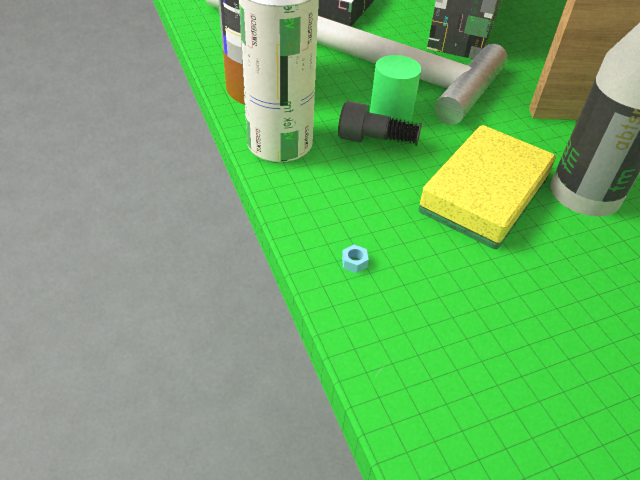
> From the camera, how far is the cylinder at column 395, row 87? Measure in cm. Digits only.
47.8
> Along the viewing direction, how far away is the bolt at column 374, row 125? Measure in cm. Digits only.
47.2
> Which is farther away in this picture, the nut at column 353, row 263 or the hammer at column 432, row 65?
hammer
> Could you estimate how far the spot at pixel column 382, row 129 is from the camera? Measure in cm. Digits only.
47.1
